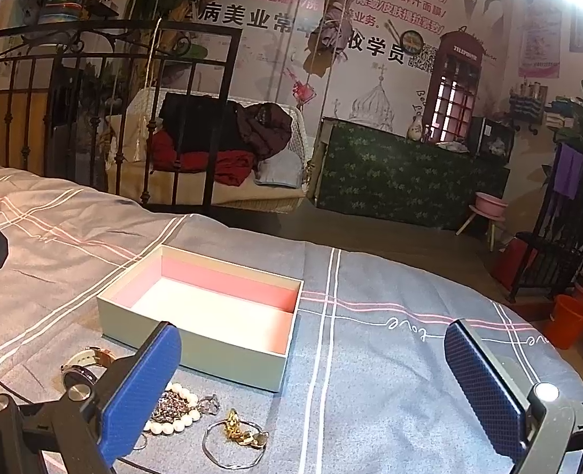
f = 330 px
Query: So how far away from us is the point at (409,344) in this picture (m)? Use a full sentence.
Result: The distance from the camera to the point at (409,344) is 0.39m.
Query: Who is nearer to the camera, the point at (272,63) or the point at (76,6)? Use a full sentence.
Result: Out of the point at (272,63) and the point at (76,6), closest to the camera is the point at (76,6).
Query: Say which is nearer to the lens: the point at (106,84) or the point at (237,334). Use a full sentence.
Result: Looking at the point at (106,84) and the point at (237,334), the camera sits closer to the point at (237,334).
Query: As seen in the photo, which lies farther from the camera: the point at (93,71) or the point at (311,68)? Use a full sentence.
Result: Between the point at (311,68) and the point at (93,71), the one that lies farther from the camera is the point at (311,68).
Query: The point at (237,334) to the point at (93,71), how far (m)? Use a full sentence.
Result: The distance of the point at (237,334) from the point at (93,71) is about 2.68m.
